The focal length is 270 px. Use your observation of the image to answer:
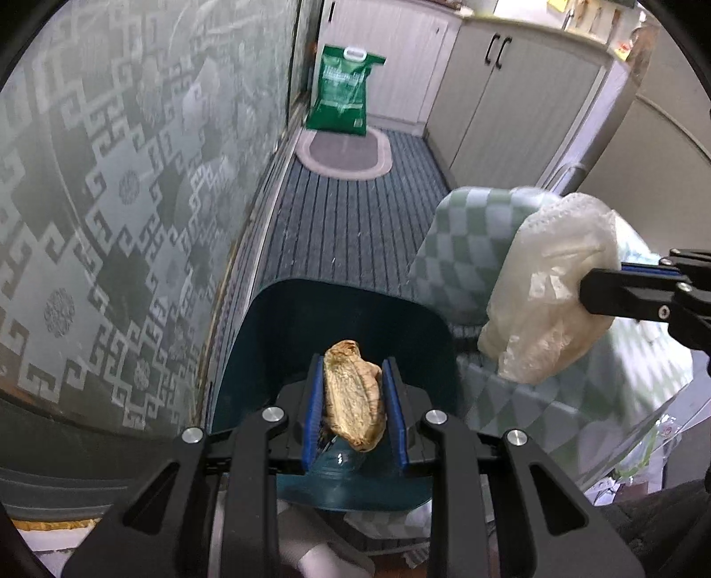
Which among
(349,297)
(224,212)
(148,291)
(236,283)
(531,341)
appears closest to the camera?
(531,341)

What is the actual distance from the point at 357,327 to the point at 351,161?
0.811 metres

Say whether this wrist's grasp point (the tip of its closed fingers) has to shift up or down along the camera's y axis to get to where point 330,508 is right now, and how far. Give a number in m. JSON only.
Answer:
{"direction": "down", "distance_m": 0.141}

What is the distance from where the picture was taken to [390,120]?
1161 millimetres

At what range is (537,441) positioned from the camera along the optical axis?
13.1 cm

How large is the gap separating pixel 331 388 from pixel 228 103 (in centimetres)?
39.7

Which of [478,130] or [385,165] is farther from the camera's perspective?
[385,165]

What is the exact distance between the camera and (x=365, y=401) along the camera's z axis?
0.105m

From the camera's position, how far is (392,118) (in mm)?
1147

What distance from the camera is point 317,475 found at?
398 mm

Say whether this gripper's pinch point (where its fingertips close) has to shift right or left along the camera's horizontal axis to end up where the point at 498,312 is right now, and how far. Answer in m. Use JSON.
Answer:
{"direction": "right", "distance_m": 0.060}

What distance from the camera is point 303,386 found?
0.098m

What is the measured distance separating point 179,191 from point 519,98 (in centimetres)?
79.6

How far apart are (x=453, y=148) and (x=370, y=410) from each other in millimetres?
1072

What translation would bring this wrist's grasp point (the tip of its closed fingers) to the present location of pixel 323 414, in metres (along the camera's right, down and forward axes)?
(-0.012, 0.015, -0.024)

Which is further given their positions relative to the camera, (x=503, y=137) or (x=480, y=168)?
(x=480, y=168)

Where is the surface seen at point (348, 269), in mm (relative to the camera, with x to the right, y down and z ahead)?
(-11, -61, 673)

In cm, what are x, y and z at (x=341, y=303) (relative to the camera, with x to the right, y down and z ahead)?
(-1.3, 1.0, 31.3)

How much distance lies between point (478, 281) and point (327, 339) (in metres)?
0.219

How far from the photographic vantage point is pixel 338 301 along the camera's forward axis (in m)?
0.311

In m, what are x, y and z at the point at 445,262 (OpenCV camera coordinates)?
(0.101, -0.036, 0.287)

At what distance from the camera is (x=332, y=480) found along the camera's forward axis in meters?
0.383

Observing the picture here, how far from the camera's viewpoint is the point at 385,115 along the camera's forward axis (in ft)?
3.738

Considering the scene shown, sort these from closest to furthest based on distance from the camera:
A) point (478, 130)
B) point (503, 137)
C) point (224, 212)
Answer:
point (224, 212) → point (503, 137) → point (478, 130)

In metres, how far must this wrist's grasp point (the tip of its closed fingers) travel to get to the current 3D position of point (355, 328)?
0.219

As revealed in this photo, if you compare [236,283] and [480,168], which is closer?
[236,283]

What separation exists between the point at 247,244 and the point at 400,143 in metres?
0.952
